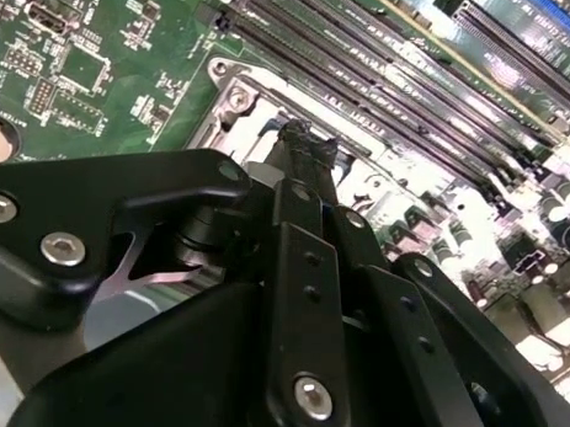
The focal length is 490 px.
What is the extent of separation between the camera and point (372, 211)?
22.7 centimetres

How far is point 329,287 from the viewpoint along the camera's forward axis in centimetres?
8.7

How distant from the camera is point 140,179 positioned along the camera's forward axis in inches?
3.72

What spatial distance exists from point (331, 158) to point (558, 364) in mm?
174

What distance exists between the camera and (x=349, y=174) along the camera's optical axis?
0.209 metres

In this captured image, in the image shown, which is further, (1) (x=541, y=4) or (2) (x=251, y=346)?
(1) (x=541, y=4)

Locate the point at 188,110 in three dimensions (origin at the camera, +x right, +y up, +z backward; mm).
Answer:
(-39, 42, -197)

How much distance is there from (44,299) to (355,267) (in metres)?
0.062

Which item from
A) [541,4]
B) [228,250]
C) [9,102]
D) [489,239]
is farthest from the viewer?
[489,239]

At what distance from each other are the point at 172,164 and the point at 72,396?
0.190 ft

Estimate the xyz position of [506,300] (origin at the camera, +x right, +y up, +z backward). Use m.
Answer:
(0.114, -0.045, -0.259)

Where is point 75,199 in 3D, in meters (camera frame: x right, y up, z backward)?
(-0.035, 0.002, -0.081)

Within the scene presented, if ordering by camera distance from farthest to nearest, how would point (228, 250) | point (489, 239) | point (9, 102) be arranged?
point (489, 239), point (9, 102), point (228, 250)

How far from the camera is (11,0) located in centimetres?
17.0

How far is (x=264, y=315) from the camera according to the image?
7.8 centimetres

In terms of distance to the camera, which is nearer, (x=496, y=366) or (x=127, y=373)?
(x=127, y=373)

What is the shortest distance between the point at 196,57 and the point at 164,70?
1.4 centimetres

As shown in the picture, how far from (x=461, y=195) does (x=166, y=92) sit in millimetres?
137

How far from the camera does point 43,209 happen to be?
7.6cm

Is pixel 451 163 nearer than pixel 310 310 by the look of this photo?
No

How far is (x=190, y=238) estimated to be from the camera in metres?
0.107

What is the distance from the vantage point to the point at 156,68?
187 millimetres
